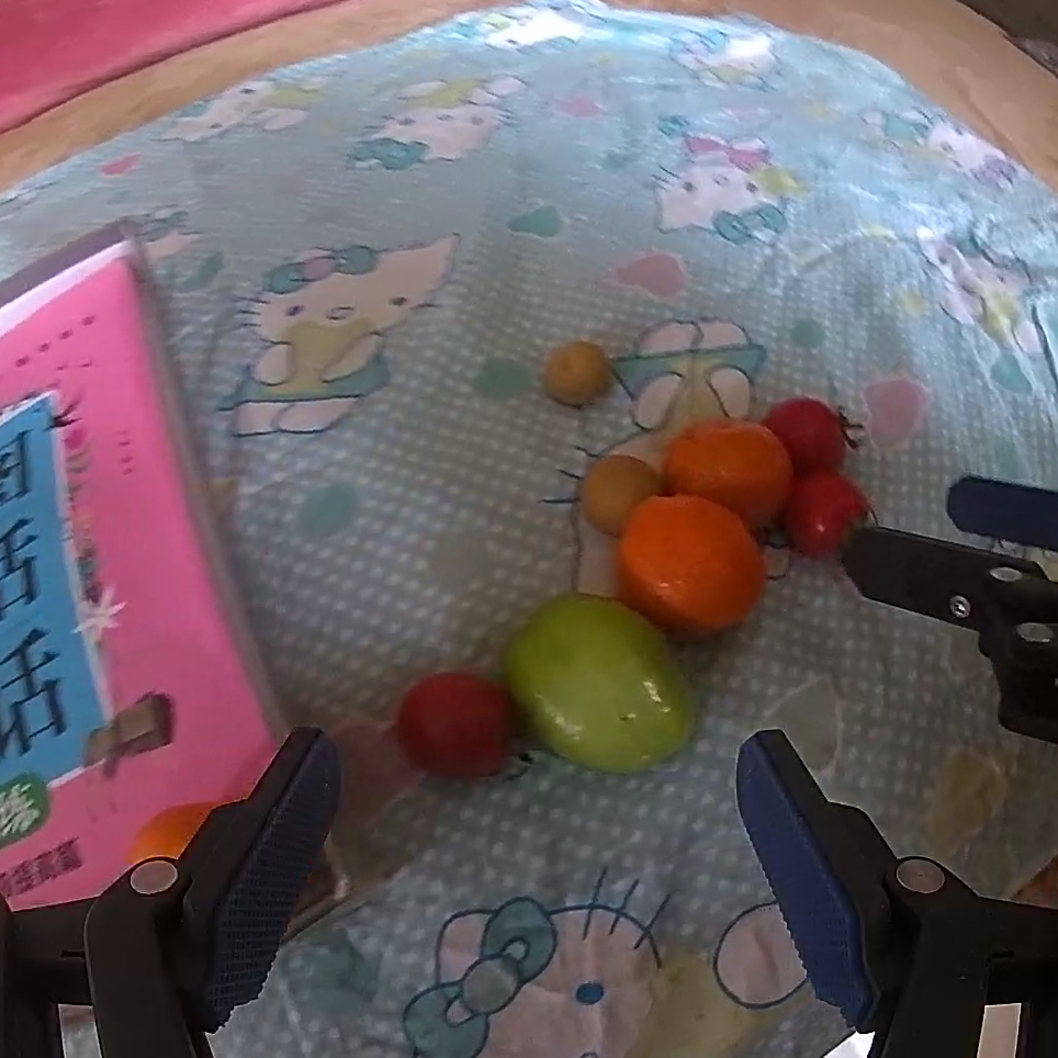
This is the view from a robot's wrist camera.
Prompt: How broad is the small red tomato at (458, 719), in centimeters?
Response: The small red tomato at (458, 719): about 3.1 centimeters.

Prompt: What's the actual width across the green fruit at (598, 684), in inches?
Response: I'd estimate 1.6 inches.

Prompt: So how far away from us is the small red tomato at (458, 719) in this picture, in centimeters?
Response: That's 17.0 centimeters.

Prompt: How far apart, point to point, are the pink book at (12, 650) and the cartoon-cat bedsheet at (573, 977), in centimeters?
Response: 20.4 centimeters or so.

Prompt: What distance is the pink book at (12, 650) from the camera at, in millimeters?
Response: I'd say 176 millimeters.

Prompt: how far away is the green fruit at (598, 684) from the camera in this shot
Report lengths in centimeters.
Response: Maybe 16.6 centimeters.

